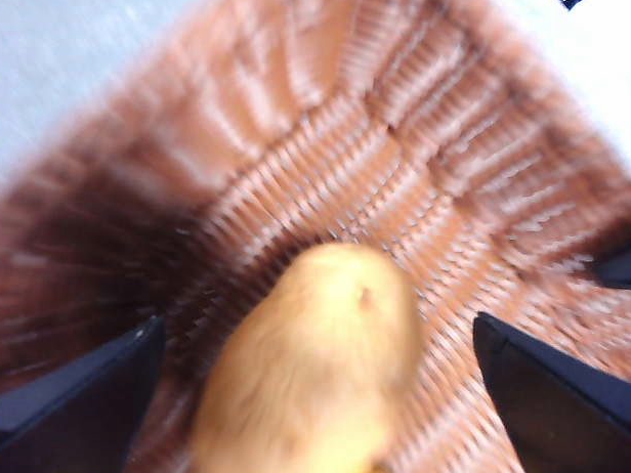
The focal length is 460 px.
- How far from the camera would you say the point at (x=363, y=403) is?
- 16.5 cm
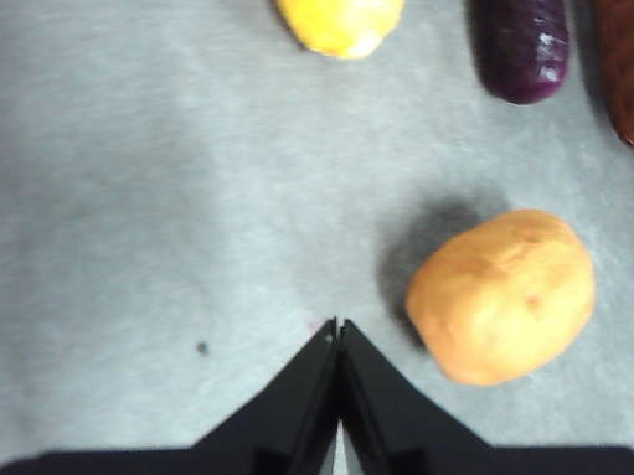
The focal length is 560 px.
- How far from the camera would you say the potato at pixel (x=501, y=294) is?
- 20.0 cm
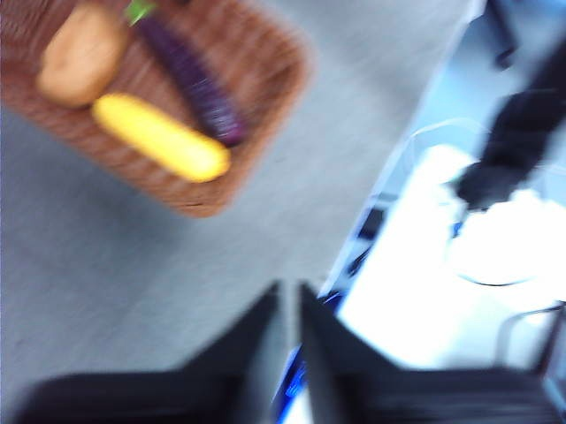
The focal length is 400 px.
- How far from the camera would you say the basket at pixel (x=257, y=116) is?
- 43.0 cm
